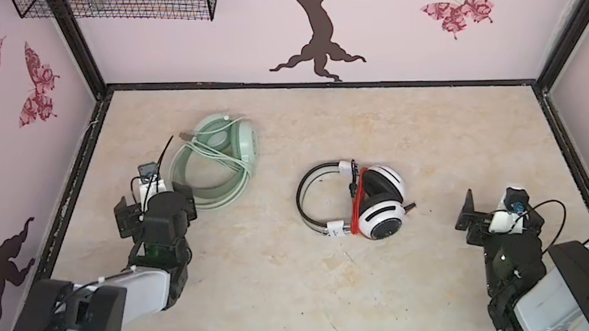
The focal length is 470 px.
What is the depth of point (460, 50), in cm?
120.8
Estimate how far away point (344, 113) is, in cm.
117.7
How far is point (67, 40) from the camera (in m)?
1.10
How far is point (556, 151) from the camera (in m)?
1.11
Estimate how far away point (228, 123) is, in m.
1.03
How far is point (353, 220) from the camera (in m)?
0.92
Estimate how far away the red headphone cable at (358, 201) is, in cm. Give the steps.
Physical size ≈ 12.8 cm
Endpoints: (354, 233), (361, 169)
Size in pixels = √((361 - 354)² + (233 - 169)²) = 64 px
Depth = focal length · physical size / size in pixels = 470 · 12.8 / 64 = 94.0 cm
